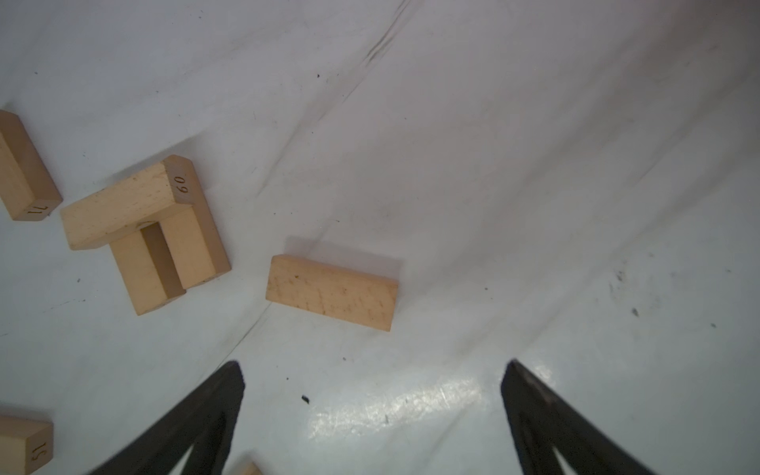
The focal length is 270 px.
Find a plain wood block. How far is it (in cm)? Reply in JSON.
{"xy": [149, 196], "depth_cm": 14.9}
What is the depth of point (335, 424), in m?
0.164
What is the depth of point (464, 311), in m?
0.153
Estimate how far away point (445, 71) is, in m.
0.156
